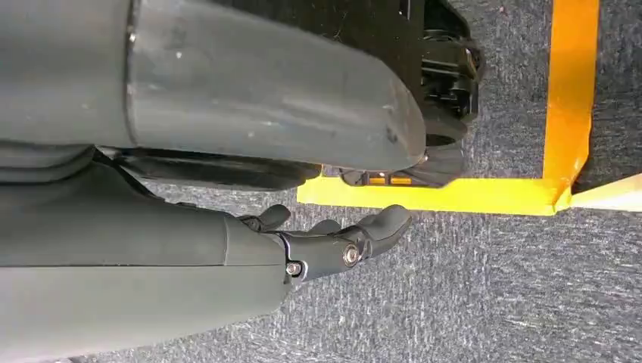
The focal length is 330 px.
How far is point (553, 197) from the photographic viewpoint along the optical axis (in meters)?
0.571

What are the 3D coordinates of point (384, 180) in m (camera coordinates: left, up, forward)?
(-0.134, 0.008, 0.703)

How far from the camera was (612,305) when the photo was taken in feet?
1.711

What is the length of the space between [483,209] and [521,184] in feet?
0.259

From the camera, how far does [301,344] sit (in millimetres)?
766

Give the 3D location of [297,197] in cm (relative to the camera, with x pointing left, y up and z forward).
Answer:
(5.8, -3.2, 80.3)

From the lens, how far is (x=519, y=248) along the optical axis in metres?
0.586

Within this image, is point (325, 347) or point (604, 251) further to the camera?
point (325, 347)

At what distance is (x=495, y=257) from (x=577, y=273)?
0.405 ft

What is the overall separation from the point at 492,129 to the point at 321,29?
0.574 m

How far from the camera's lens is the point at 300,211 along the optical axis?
79.8 cm

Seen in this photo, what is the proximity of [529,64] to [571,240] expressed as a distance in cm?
32.7

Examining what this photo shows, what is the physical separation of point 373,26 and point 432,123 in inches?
3.46

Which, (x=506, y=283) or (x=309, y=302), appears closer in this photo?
(x=506, y=283)

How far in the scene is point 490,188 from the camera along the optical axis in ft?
2.031

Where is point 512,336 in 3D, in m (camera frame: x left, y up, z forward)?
(-0.340, -0.272, 0.579)

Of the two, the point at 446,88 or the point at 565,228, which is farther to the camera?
the point at 565,228

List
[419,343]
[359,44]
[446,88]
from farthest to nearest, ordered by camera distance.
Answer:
[419,343] > [446,88] > [359,44]

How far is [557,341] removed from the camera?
549 millimetres

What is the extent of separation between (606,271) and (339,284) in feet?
1.574

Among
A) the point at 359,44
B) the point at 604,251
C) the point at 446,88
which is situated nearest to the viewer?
the point at 359,44

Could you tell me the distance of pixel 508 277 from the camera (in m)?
0.590

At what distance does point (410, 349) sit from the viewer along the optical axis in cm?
65.5
